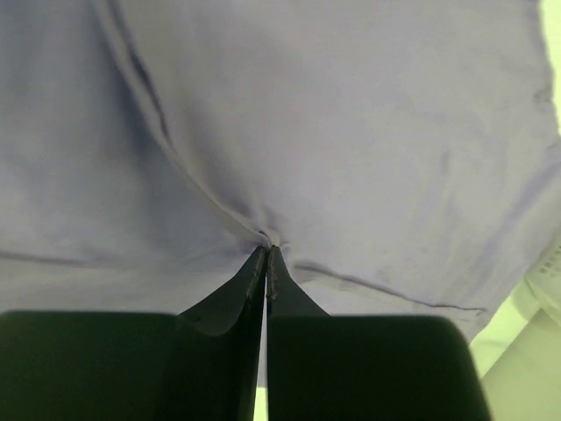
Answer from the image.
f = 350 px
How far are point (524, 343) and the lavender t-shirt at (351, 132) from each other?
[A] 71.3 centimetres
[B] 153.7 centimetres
A
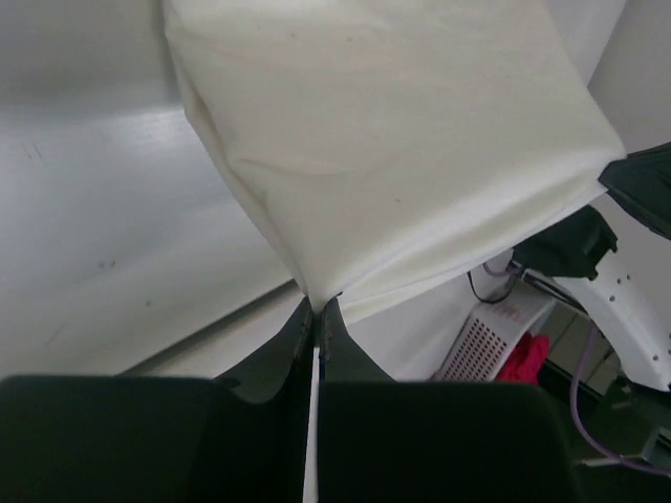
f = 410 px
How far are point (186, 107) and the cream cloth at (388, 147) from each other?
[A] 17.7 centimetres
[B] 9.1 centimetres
B
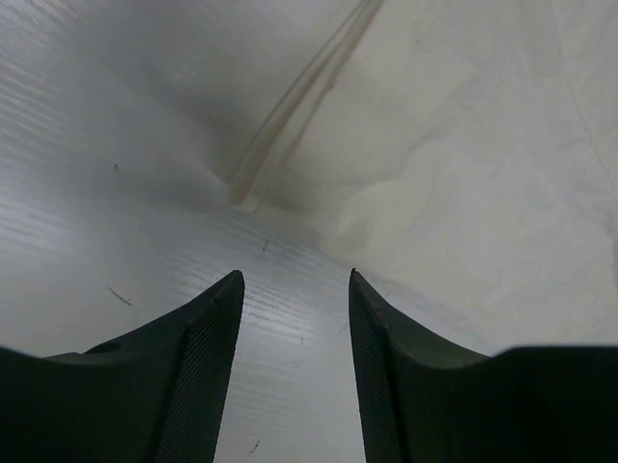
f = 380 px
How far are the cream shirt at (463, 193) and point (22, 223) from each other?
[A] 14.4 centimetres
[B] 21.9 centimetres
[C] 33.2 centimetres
B
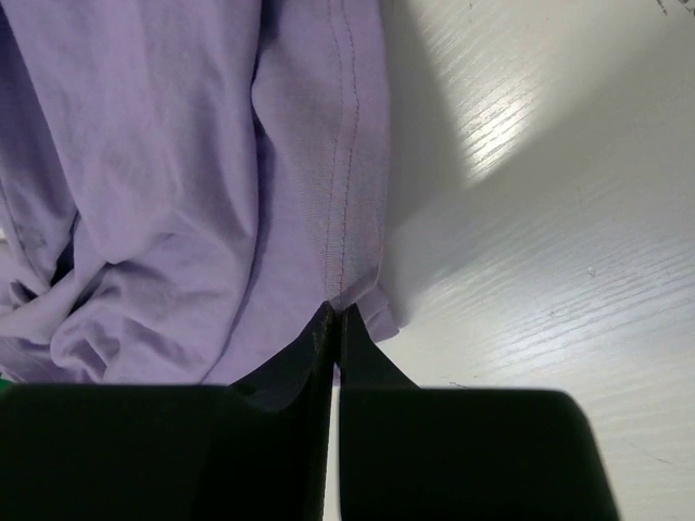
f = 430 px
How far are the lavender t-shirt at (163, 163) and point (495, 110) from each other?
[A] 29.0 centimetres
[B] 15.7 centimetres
B
